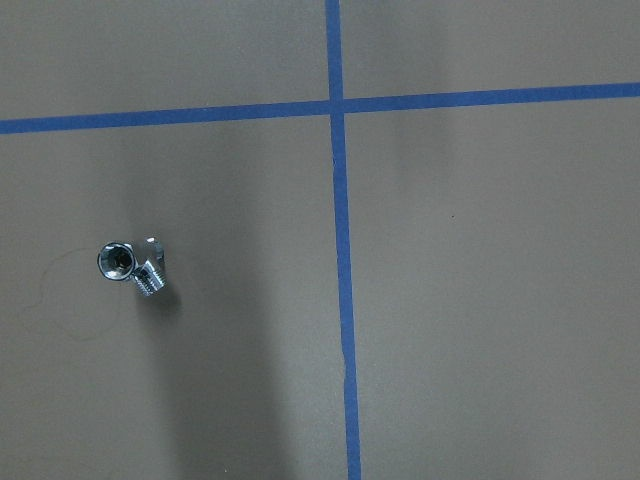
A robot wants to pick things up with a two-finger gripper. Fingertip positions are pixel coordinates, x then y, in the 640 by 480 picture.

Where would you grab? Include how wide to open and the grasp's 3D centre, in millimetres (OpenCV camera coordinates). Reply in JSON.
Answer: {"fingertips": [[100, 285], [181, 245]], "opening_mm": 63, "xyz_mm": [-123, 19, 315]}

